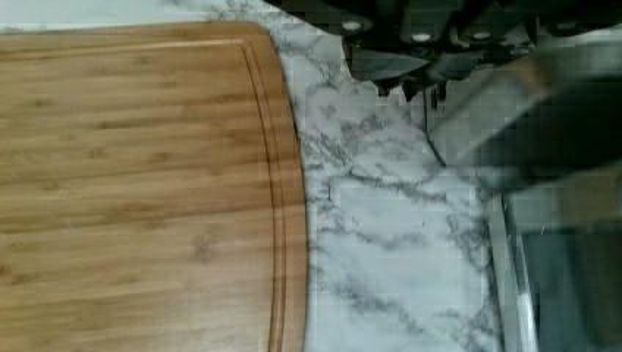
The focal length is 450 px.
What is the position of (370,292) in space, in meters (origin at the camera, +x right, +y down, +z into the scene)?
(0.041, 0.096, 0.359)

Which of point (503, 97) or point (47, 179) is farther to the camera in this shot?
point (47, 179)

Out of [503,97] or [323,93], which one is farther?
[323,93]

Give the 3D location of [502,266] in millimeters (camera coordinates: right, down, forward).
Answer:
(135, 69, 333)

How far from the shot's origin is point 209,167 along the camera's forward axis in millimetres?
352

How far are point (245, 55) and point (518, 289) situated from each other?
0.277 m

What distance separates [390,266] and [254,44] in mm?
213

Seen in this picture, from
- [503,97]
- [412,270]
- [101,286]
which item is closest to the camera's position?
[503,97]

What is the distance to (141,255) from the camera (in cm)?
33.4

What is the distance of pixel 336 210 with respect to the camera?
0.371m

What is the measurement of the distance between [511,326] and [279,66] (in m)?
0.267

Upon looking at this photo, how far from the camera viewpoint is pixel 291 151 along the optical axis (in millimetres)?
360

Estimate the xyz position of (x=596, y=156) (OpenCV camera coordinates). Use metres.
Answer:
(0.241, -0.013, 0.393)

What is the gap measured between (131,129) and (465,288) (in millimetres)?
293

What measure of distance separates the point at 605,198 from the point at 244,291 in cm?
23.9

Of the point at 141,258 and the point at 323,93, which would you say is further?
the point at 323,93

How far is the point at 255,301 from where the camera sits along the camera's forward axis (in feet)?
1.095

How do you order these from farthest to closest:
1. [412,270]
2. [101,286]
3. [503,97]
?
[412,270] > [101,286] > [503,97]

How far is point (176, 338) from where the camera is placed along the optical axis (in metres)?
0.324

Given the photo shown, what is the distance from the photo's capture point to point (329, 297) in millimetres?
355

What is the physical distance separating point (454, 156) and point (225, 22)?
0.216 meters

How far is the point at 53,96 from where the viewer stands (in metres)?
0.354

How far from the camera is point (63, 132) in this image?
13.71 inches
